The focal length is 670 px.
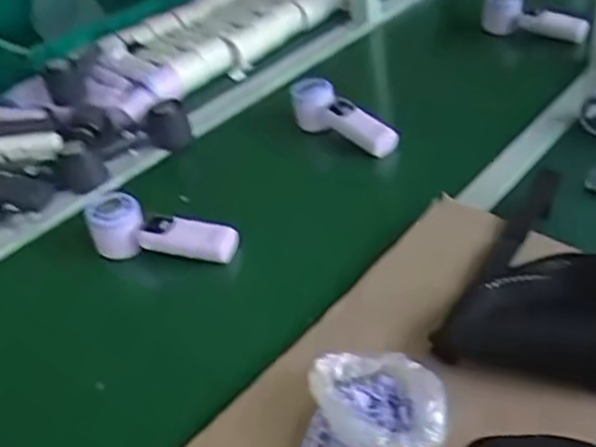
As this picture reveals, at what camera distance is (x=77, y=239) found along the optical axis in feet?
2.589

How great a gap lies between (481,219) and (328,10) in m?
0.643

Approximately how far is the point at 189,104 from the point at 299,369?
0.624 metres

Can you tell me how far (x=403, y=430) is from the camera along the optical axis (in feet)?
1.632

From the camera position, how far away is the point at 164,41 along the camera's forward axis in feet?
3.778

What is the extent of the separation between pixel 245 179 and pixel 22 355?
0.386 meters

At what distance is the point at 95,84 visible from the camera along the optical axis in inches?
40.64

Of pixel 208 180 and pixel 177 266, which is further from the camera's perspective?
pixel 208 180

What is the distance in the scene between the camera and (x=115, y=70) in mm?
1058

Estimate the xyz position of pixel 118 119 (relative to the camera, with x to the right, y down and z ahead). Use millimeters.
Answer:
(-249, -145, 952)

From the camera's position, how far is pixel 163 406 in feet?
2.828

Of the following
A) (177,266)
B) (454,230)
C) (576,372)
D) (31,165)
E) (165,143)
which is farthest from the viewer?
(165,143)

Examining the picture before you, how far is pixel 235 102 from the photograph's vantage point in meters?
1.084

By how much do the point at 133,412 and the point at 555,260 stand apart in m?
0.565

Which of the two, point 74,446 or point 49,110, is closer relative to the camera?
point 74,446

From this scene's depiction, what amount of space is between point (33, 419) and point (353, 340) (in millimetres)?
482

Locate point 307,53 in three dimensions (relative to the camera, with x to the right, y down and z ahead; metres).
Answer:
(0.019, -0.314, 1.243)

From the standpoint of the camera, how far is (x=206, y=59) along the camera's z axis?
3.453 feet

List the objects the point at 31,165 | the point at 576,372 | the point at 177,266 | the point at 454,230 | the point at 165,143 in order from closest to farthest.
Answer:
the point at 576,372
the point at 454,230
the point at 177,266
the point at 31,165
the point at 165,143

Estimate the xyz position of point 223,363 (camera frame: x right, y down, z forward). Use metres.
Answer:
(-0.092, 0.173, 0.836)

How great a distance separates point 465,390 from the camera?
0.555m

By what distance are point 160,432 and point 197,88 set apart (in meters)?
0.526

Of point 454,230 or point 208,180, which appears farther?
point 208,180
